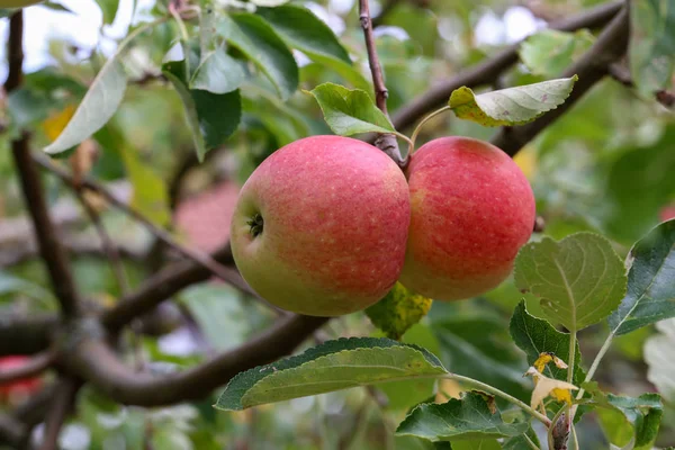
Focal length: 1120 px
**Question:** What is the depth value of the green leaf at (330, 371)?
A. 42.3 centimeters B. 132.2 centimeters C. 74.8 centimeters
**Answer:** A

**Question:** Check: the yellowing leaf at (549, 388) nearer than 20 centimeters to camera?
A. No B. Yes
**Answer:** A

**Question:** Estimate the real-world distance between the cluster of two apples at (379, 222) and the yellowing leaf at (549, 388).
A. 6.6 centimeters B. 9.4 centimeters
**Answer:** B

**Question:** How far back from the lens is the cluster of two apples at (379, 222)?
A. 71.3 centimeters B. 44.6 centimeters C. 114.0 centimeters
**Answer:** B

**Question:** From the camera, how far is the red apple at (323, 226)?
A. 14.3 centimeters B. 8.2 centimeters C. 43.9 centimeters D. 25.1 centimeters
**Answer:** C

**Question:** Say the depth of pixel (271, 204).
A. 44.9 centimeters B. 93.4 centimeters
**Answer:** A

**Question:** please estimate depth for pixel (503, 239)
A. 25.4 centimeters B. 13.6 centimeters C. 47.2 centimeters D. 88.0 centimeters
**Answer:** C

**Question:** Estimate the distance that separates pixel (503, 239) and the red apple at (323, 226).
A. 12.9 centimeters B. 20.1 centimeters C. 31.3 centimeters D. 8.3 centimeters
**Answer:** D

